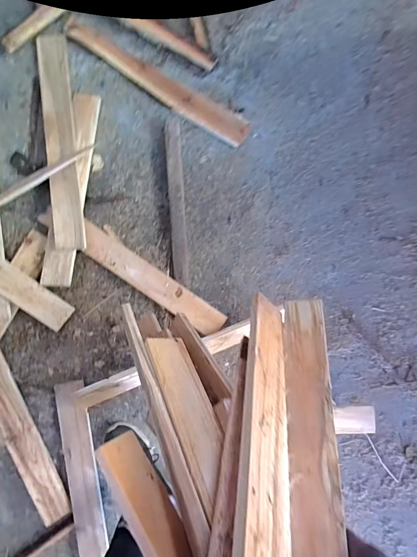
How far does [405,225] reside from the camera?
84.6 centimetres

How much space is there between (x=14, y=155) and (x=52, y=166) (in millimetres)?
104

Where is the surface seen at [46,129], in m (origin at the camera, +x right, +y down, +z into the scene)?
(-0.359, -0.330, 0.727)

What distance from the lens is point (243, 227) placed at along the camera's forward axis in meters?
0.816

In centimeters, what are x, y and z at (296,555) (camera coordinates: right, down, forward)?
(8.1, 25.6, 30.3)

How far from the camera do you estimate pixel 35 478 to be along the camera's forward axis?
2.394 feet

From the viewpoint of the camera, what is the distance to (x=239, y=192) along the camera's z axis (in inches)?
31.94

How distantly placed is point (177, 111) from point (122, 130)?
0.139 metres

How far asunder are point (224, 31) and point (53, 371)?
2.955ft

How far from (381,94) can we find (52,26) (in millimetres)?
805

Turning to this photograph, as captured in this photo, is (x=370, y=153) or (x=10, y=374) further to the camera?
(x=370, y=153)

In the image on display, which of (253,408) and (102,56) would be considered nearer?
(253,408)

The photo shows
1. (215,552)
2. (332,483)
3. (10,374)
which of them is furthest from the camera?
(10,374)

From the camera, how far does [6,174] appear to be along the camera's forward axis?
748 millimetres

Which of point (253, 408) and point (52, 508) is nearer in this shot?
point (253, 408)

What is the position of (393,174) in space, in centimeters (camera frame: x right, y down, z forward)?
(47.4, -26.6, 84.0)

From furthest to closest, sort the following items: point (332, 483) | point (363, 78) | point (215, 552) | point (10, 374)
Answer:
point (363, 78) > point (10, 374) > point (332, 483) > point (215, 552)

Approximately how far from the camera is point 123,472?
1.241 feet

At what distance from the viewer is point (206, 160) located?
79.6 cm

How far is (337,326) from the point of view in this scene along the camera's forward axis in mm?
841

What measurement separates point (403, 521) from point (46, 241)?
115.0cm

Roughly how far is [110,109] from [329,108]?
0.532 meters

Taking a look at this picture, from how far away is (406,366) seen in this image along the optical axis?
0.859 m
